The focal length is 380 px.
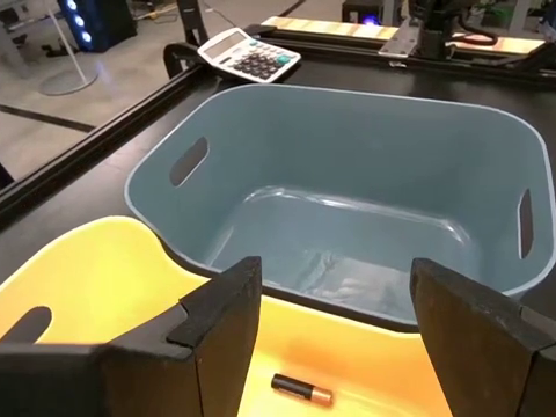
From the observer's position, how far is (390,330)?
0.205 m

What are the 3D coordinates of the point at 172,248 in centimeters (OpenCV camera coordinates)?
(-7.5, 2.8, 27.1)

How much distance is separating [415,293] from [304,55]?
750mm

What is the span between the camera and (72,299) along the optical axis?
0.258 meters

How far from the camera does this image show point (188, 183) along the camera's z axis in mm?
350

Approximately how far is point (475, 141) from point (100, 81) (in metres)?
3.843

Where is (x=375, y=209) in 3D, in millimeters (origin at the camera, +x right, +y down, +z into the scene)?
(108, 1, 406)

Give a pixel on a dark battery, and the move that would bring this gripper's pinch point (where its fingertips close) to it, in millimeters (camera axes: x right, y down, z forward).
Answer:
(300,388), offset (-1, 108, 155)

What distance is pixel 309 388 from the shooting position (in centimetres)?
26.3

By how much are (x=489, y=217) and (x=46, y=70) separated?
4.552 meters

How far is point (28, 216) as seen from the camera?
18.89 inches

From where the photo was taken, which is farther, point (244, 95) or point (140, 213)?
point (244, 95)

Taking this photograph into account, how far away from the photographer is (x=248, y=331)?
3.58 inches

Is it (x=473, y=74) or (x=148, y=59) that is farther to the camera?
(x=148, y=59)

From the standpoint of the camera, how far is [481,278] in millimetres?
322

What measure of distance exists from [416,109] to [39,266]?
31.4 cm

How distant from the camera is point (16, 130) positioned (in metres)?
2.998

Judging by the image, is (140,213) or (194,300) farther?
(140,213)
